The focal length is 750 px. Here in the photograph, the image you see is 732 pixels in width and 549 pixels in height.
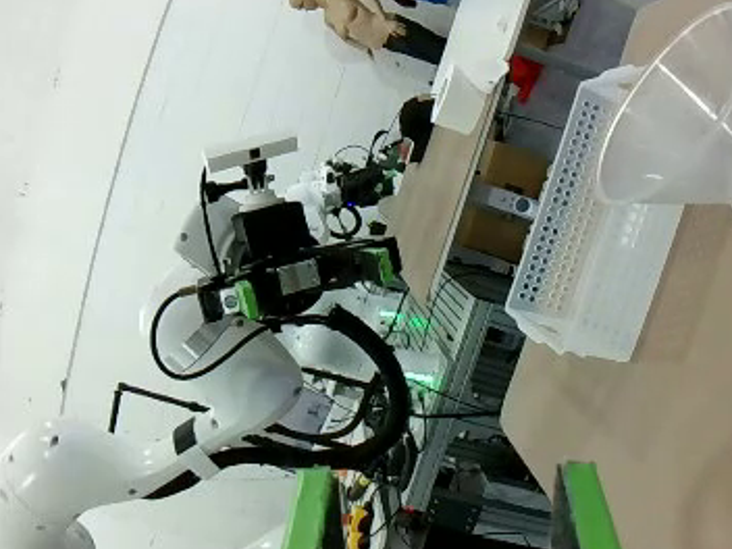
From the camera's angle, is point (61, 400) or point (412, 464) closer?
point (412, 464)

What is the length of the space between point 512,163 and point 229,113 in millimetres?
1769

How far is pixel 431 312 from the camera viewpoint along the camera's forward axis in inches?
86.00

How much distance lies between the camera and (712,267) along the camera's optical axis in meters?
0.593

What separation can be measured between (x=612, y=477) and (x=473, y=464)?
162.7 cm

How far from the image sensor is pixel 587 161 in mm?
847

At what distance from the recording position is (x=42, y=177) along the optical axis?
419.6 cm

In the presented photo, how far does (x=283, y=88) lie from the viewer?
4370mm

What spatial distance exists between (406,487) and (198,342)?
53.76 inches

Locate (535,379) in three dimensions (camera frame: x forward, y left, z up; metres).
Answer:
(0.909, -0.209, -0.129)

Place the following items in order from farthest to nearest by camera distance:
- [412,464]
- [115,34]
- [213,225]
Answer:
[115,34] → [412,464] → [213,225]

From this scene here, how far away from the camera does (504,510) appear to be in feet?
6.288

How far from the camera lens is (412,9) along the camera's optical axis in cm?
439.6

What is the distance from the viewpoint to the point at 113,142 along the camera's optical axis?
13.916ft

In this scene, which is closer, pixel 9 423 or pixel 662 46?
pixel 662 46

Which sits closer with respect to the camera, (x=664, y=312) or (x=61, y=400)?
(x=664, y=312)

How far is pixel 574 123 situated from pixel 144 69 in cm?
385.2

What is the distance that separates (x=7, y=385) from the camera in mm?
4298

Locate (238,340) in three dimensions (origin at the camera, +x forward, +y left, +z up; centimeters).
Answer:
(66.3, 11.4, -5.7)

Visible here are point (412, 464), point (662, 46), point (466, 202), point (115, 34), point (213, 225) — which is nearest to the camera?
point (213, 225)

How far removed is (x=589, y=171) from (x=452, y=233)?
0.868 metres

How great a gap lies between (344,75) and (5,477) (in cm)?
397.6

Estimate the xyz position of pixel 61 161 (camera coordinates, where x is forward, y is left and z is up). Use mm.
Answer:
(4201, 1808, 680)
